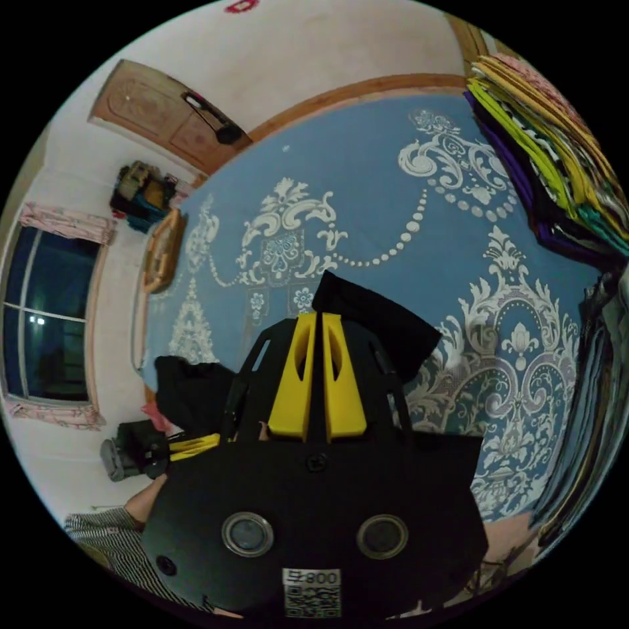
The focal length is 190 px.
In camera coordinates, the spot at column 229, row 374 has a depth of 0.55 m.
In camera coordinates, the spot at column 191, row 263 has a depth of 0.82 m.
In camera coordinates, the spot at column 348, row 169 has a depth of 0.44 m.
In camera coordinates, the spot at column 390, row 277 has a depth of 0.36 m.
In camera coordinates, the spot at column 308, row 184 has a depth of 0.50 m.
